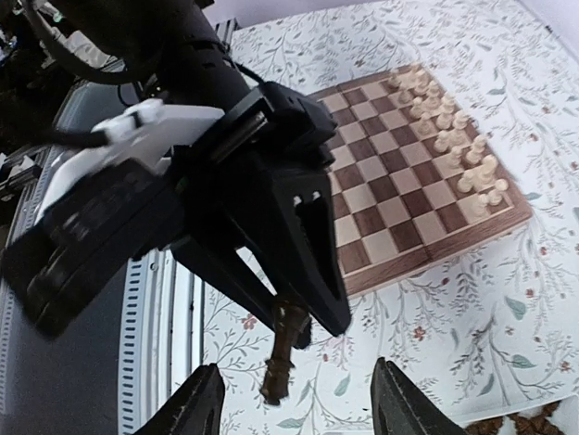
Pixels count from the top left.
Question: what is distance between pixel 442,232 and pixel 508,114
Answer in cm. Format: JSON
Answer: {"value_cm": 24.4}

Question: Pixel 380,377 from pixel 220,330, distance in cm? Format: JSON
Answer: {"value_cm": 28.8}

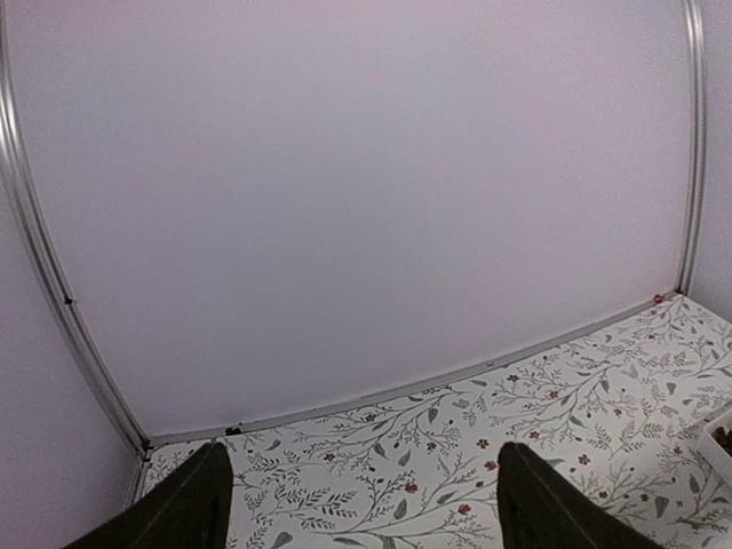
Question: what is distance between pixel 130,391 and pixel 245,170
Answer in cm. Format: JSON
Answer: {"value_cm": 41.2}

Question: Pixel 311,174 from pixel 317,166, distance in cm? Format: JSON
Answer: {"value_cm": 1.3}

